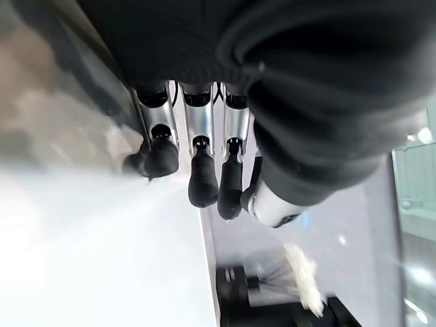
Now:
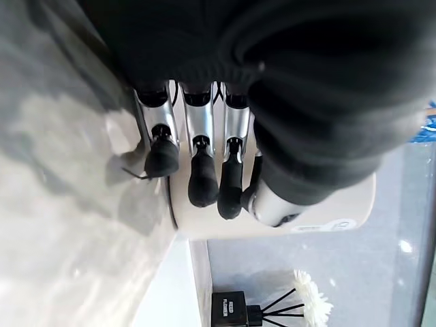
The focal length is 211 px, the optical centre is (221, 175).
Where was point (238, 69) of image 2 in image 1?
on the gripper
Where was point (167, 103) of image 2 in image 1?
on the gripper
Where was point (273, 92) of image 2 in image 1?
on the gripper
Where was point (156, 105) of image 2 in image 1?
on the gripper
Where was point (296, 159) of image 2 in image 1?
on the gripper
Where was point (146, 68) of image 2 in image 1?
on the gripper
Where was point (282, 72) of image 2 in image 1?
on the gripper
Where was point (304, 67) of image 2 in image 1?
on the gripper
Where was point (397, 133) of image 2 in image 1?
on the gripper
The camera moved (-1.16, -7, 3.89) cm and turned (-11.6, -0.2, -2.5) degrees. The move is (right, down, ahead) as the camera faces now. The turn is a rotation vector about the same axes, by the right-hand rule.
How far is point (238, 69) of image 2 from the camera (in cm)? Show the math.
In image 1: it moves with the camera, so can't triangulate
Depth ≈ 6.7 cm
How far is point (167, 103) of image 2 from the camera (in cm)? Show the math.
In image 1: it moves with the camera, so can't triangulate
Depth ≈ 11.4 cm
